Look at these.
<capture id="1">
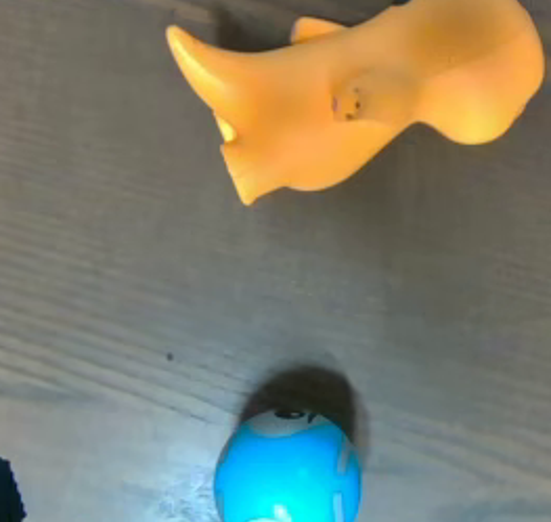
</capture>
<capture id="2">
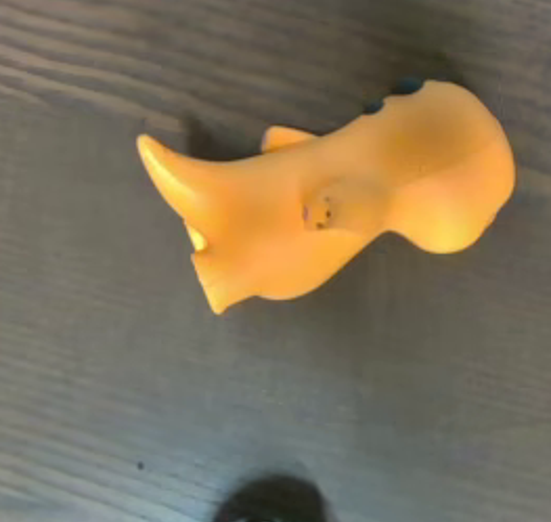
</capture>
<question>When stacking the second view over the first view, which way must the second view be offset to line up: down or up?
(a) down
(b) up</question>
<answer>b</answer>
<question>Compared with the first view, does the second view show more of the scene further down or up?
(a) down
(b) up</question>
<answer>b</answer>
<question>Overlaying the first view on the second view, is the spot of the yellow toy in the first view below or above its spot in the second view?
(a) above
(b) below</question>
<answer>a</answer>
